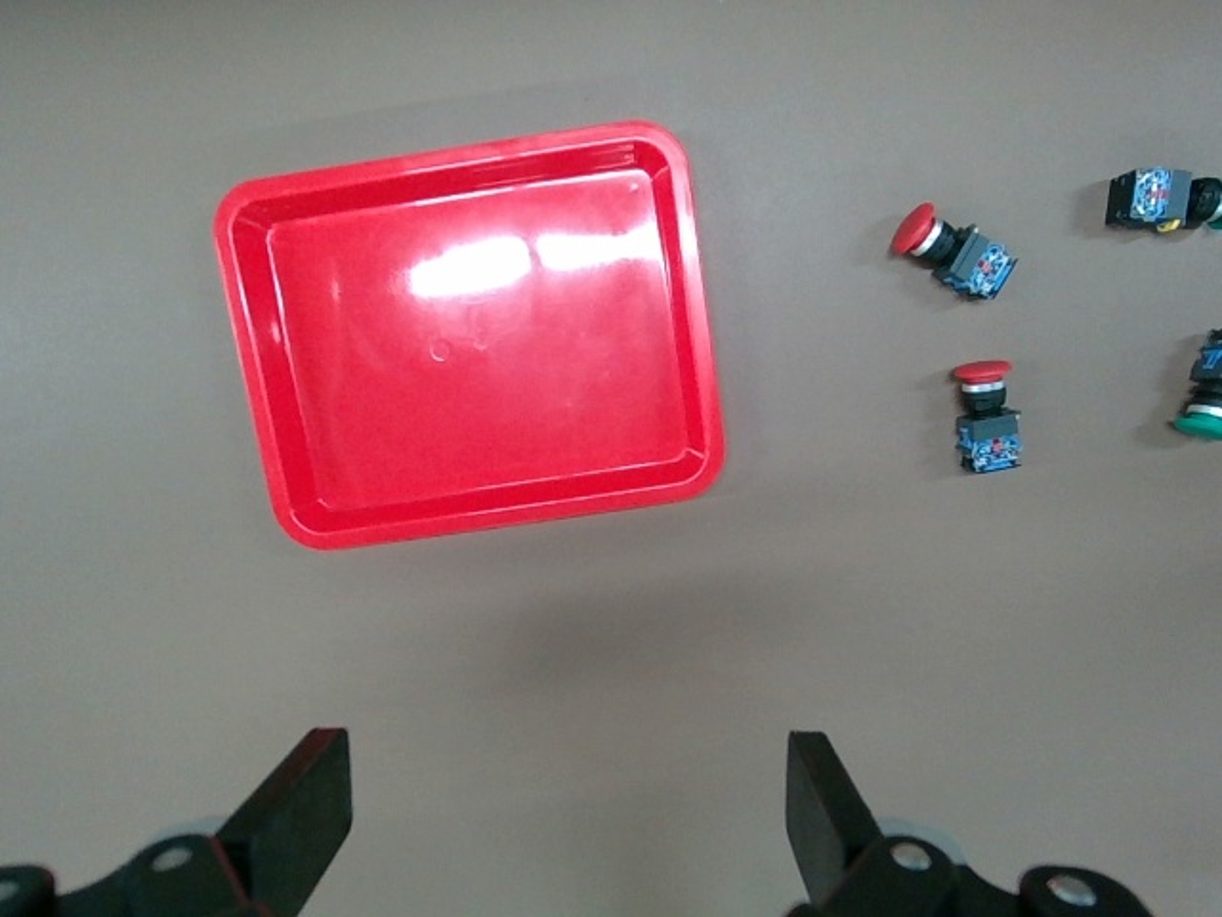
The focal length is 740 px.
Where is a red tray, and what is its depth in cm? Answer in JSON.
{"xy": [472, 323], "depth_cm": 54.5}
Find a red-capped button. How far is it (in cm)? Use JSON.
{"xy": [913, 230], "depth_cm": 51.2}
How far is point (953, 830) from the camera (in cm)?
60.4
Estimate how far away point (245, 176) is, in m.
0.531
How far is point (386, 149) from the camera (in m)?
0.528
